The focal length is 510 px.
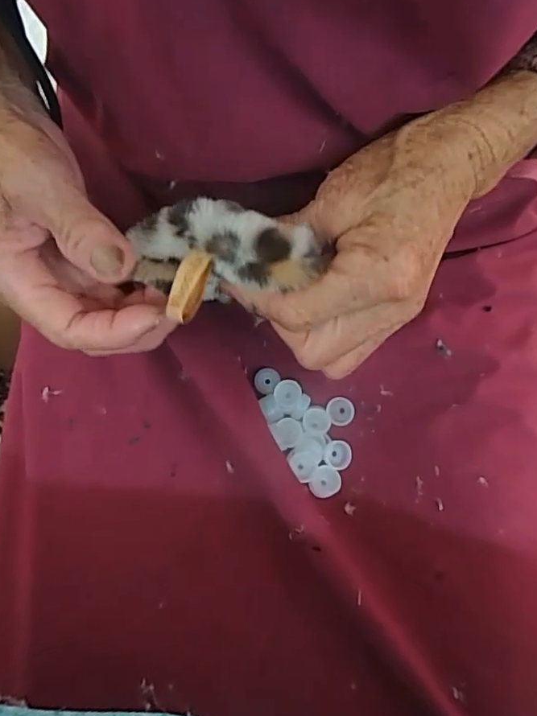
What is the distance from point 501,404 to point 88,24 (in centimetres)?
27.2

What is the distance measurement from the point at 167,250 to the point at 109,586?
0.172 m

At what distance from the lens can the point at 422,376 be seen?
298mm

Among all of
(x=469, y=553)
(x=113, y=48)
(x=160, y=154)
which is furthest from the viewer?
(x=469, y=553)

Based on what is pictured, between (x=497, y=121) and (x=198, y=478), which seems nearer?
(x=497, y=121)

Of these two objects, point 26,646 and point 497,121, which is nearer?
point 497,121

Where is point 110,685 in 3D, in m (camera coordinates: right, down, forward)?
(-0.075, 0.154, 0.257)

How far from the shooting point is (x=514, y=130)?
21.7 centimetres

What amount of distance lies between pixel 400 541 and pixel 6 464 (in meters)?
0.228

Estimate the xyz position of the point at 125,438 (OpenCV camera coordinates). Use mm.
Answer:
(-79, 43, 290)

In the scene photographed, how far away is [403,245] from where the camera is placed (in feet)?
0.649

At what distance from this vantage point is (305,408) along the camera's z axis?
12.30 inches

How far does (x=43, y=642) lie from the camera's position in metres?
0.260

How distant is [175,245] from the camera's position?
0.218 metres

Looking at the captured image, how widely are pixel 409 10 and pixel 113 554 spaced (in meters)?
0.274

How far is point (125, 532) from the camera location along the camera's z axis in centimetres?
27.7

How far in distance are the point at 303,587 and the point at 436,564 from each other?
70 mm

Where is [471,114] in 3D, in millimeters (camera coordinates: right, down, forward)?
(88, -106, 214)

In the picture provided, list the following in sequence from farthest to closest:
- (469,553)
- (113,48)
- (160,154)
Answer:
(469,553) > (160,154) > (113,48)

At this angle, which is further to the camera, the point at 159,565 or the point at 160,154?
the point at 159,565

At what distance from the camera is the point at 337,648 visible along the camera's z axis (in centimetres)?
26.9

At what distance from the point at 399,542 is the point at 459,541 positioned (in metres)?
0.031

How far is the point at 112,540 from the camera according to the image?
0.903ft
